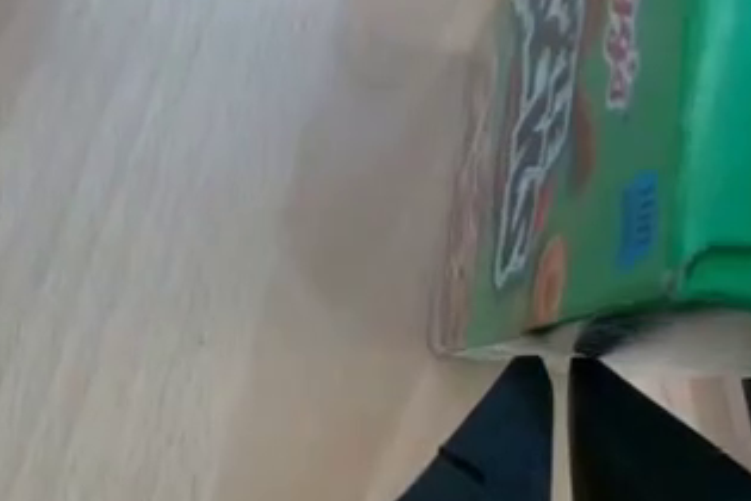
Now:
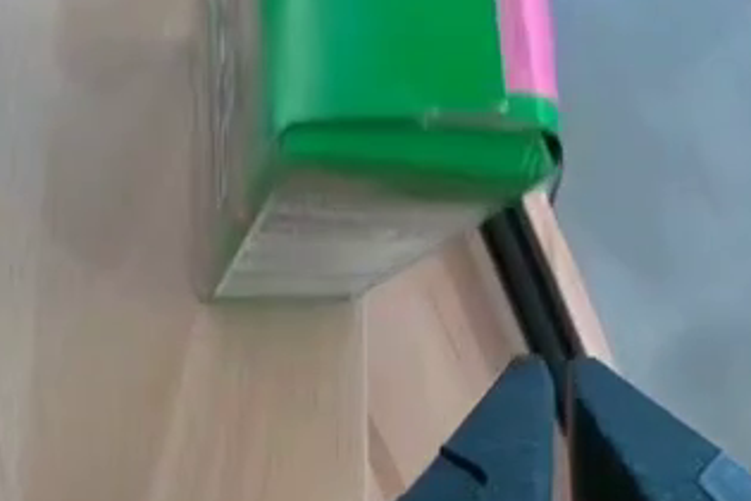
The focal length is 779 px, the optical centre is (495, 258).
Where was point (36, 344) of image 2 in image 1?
[253, 367]
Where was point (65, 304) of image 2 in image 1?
[289, 327]
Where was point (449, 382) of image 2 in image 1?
hidden
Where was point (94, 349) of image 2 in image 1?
[310, 384]
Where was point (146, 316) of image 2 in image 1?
[371, 356]
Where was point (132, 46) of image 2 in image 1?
[408, 45]
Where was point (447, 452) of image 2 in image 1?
on the gripper
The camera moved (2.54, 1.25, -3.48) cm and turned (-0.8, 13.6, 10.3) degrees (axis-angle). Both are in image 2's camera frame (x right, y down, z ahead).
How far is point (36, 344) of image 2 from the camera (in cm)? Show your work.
Same point in image 1: (253, 367)
Lens distortion: small
Without the rotation = (253, 367) rotated by (0.8, -13.6, -10.3) degrees = (58, 431)
Disparity in y = 431 − 344 = 87 px
Pixels from centre = 431 − 258 = 173 px
Depth = (focal length × move down − pixels from centre × move ahead) / disparity = (779 × 1.25 − 173 × (-3.48)) / 87 = (973.75 − (-602.04)) / 87 = 1575.79 / 87 = 18.1 cm
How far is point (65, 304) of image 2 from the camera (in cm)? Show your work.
Same point in image 1: (289, 327)
Lens distortion: small
Without the rotation = (289, 327) rotated by (0.8, -13.6, -10.3) degrees = (92, 379)
Disparity in y = 379 − 304 = 75 px
Pixels from centre = 379 − 258 = 121 px
Depth = (focal length × move down − pixels from centre × move ahead) / disparity = (779 × 1.25 − 121 × (-3.48)) / 75 = (973.75 − (-421.08)) / 75 = 1394.83 / 75 = 18.6 cm
